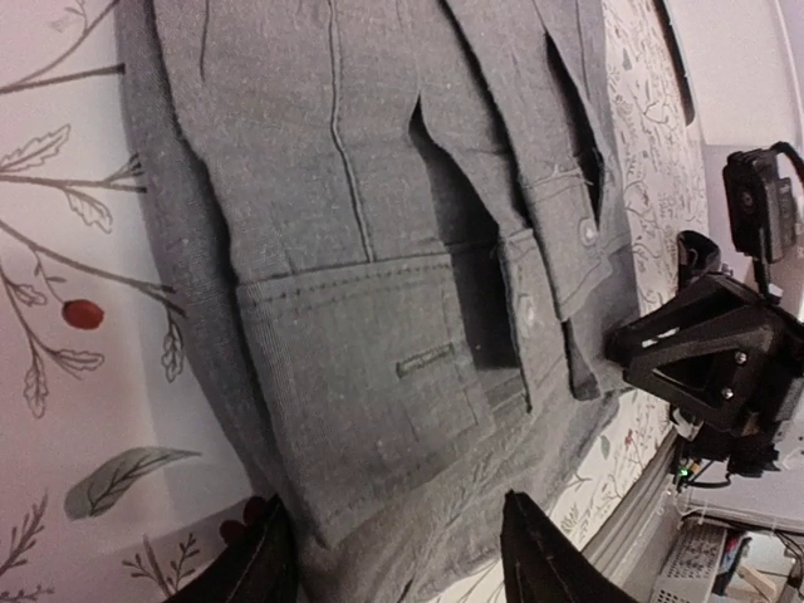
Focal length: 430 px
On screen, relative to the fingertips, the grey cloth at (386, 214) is higher.
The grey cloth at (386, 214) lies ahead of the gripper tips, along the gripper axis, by 0.033 meters.
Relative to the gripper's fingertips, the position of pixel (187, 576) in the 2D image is lower.
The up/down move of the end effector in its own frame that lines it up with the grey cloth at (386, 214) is 0.062 meters up.
